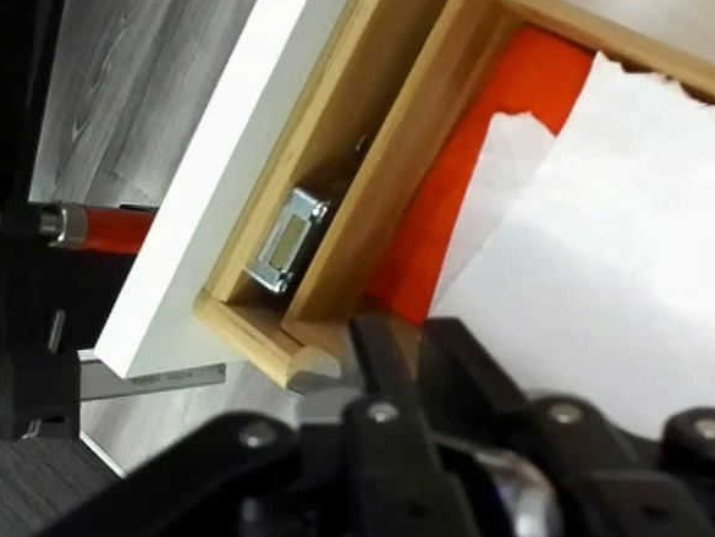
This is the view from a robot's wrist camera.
As for point (709,246) and point (384,348), the farther away is point (709,246).
As the crow flies, point (384,348) to point (226,202) is 7.6 inches.
Point (511,272) sits 14.3 inches from the camera.
The depth at point (649,240) is 13.4 inches.
